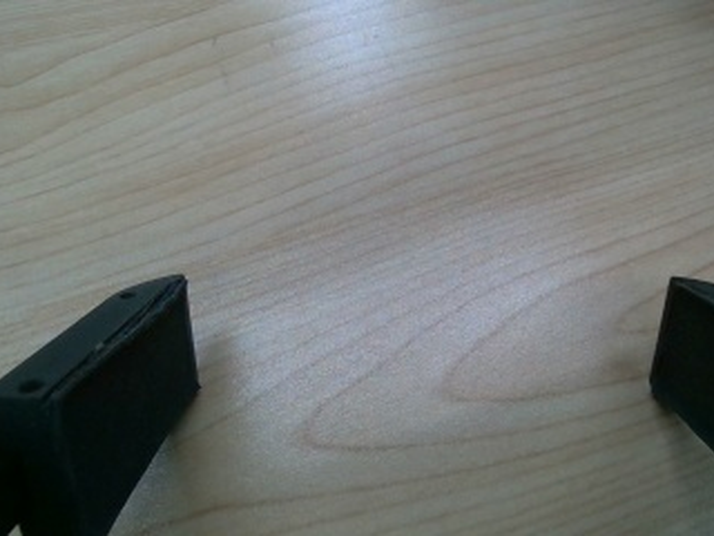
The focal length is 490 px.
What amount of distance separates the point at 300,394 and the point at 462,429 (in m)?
0.03

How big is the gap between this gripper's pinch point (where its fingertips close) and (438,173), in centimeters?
3.2

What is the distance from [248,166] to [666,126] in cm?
10.9

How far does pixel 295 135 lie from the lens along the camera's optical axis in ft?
0.41

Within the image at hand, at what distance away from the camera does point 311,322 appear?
0.339ft

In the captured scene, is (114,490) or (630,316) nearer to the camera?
(114,490)

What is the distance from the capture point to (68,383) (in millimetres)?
58

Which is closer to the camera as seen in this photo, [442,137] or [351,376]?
[351,376]

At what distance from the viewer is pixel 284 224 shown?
4.50 inches

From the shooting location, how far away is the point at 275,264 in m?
0.11

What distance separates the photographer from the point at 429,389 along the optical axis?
0.315 ft

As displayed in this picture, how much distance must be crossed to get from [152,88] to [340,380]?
0.317 feet

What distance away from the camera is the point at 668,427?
0.09m

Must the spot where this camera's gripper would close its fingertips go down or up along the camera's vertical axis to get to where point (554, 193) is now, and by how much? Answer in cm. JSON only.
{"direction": "up", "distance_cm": 2.6}

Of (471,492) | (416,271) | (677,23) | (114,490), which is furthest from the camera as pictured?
(677,23)

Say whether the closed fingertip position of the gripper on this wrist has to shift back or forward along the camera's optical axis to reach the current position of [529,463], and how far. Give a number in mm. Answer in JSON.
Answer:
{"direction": "back", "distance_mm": 24}

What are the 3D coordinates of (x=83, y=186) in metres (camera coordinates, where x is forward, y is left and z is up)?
(0.121, 0.067, 0.020)

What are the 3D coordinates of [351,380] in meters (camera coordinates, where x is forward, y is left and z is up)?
(0.097, 0.001, -0.023)

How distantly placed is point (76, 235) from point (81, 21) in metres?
0.08

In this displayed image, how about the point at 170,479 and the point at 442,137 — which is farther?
the point at 442,137

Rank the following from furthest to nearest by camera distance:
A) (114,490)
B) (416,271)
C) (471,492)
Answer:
(416,271) > (471,492) > (114,490)

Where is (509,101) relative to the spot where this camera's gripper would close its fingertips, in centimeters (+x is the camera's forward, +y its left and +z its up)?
(1.6, -2.6, 5.2)

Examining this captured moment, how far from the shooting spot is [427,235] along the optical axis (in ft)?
0.37

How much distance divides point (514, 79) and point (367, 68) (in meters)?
0.04

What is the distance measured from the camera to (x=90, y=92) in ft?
0.44

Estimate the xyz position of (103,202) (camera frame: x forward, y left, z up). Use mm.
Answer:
(119, 61, 16)

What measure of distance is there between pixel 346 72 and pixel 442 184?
1.78 inches
